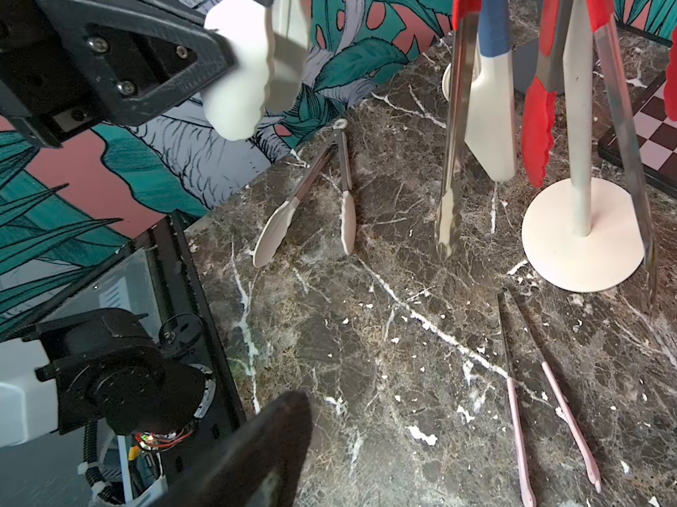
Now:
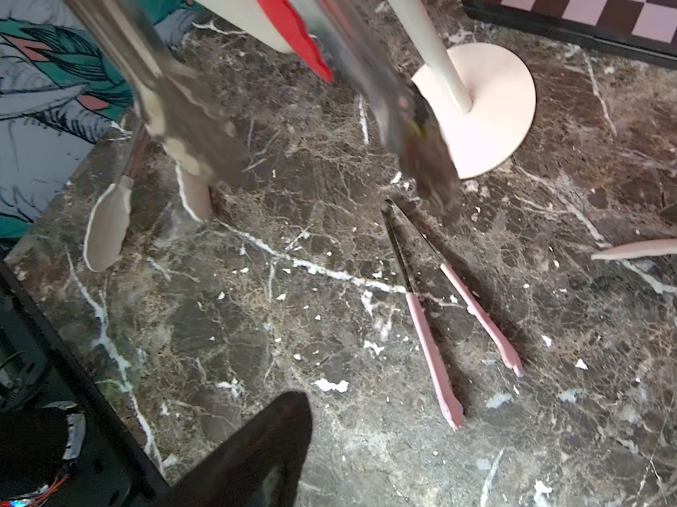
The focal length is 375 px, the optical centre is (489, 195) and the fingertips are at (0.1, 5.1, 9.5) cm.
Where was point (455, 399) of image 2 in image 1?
[532, 491]
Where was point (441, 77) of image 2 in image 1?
[576, 198]
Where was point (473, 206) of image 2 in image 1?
[576, 318]
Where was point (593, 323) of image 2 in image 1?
[672, 466]
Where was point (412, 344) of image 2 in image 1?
[500, 424]
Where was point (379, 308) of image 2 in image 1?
[476, 380]
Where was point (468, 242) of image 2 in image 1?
[566, 349]
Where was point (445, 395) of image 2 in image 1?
[527, 486]
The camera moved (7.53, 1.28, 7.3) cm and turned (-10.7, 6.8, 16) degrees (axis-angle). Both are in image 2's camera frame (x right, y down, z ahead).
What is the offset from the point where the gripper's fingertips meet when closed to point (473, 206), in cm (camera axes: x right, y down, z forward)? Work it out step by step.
Match in image 1: (576, 318)
Lens distortion: small
With the camera's turn undone = (576, 318) rotated by (10.7, -6.8, -16) degrees = (547, 222)
Parallax in x = 547 - 473 = 74 px
Pixels from centre = 547 - 489 = 58 px
Depth = (focal length · move right - pixels from centre · move ahead) / parallax = (375 · 7.53 - 58 · 7.3) / 74 = (2823.75 - 423.4) / 74 = 2400.35 / 74 = 32.4 cm
Right of the camera = (x - centre x) · depth / focal length = (473 - 489) · 32.4 / 375 = -1.4 cm
Down from the camera = (y - centre y) · depth / focal length = (206 - 195) · 32.4 / 375 = 1.0 cm
From the fingertips = (right, down, depth) - fingertips = (-1.4, 1.0, 32.4) - (0.1, 5.1, 9.5) = (-1.5, -4.1, 22.9) cm
Between the fingers? no
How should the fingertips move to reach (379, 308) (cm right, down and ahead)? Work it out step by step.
Match in image 1: (476, 380)
Lens distortion: small
With the camera's turn undone = (476, 380) rotated by (10.7, -6.8, -16) degrees = (473, 303)
Parallax in x = 473 - 379 = 94 px
Pixels from centre = 473 - 489 = -16 px
Depth = (focal length · move right - pixels from centre · move ahead) / parallax = (375 · 7.53 - (-16) · 7.3) / 94 = (2823.75 - (-116.8)) / 94 = 2940.55 / 94 = 31.3 cm
Right of the camera ≈ -9.2 cm
Down from the camera ≈ 8.8 cm
From the fingertips = (right, down, depth) - fingertips = (-9.2, 8.8, 31.3) - (0.1, 5.1, 9.5) = (-9.3, 3.7, 21.8) cm
Between the fingers? no
